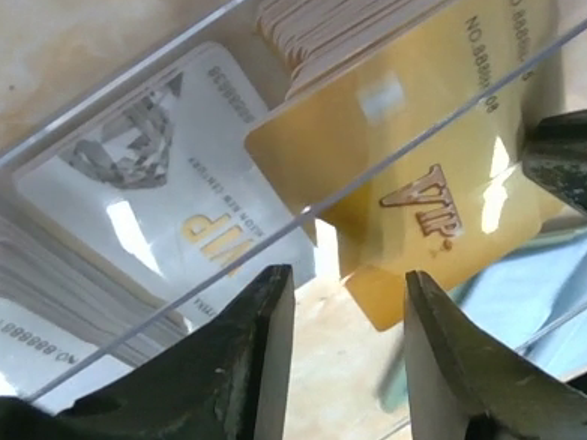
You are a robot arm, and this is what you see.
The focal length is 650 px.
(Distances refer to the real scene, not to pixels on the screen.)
How distant is point [553, 305] from point [527, 120]? Tell me briefly.
Close to 17.1 cm.
How distant is point [188, 412] from point [152, 332]? Tell me briefly.
Close to 10.4 cm.
How distant is point [419, 111] from point [209, 247]? Tell me briefly.
Close to 7.4 cm.
From where this photo was taken, how far away is point [419, 111]? Tell me briefly.
Its depth is about 12.5 cm.
Give me the range from the camera to point [188, 412]. Tell me briefly.
Maybe 7.1 cm.
Could you figure out which of point [553, 305] and point [527, 120] is farther away? Tell me briefly.
Looks like point [553, 305].
